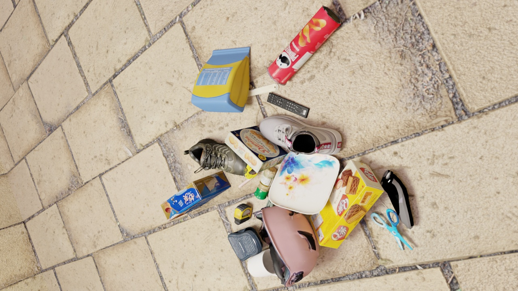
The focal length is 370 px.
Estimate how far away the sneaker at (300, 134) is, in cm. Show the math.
Edge pixels: (259, 124), (340, 149)
Real size parallel to the image plane: about 24.2 cm
Size in pixels = sqrt((340 - 259)^2 + (149 - 124)^2) = 85 px
Depth = focal length * real size / size in pixels = 370 * 24.2 / 85 = 105.3 cm
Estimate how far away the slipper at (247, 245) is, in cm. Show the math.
Edge pixels: (239, 230), (252, 256)
Real size parallel to the image plane: about 9.7 cm
Size in pixels = sqrt((252 - 239)^2 + (256 - 230)^2) = 29 px
Depth = focal length * real size / size in pixels = 370 * 9.7 / 29 = 123.8 cm
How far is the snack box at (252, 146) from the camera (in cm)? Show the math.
Edge pixels: (233, 130), (274, 166)
Real size parallel to the image plane: about 16.2 cm
Size in pixels = sqrt((274 - 233)^2 + (166 - 130)^2) = 55 px
Depth = focal length * real size / size in pixels = 370 * 16.2 / 55 = 109.0 cm
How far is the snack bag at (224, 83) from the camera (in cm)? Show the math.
Edge pixels: (221, 49), (221, 112)
Real size parallel to the image plane: about 20.0 cm
Size in pixels = 112 - 49 = 63 px
Depth = focal length * real size / size in pixels = 370 * 20.0 / 63 = 117.5 cm
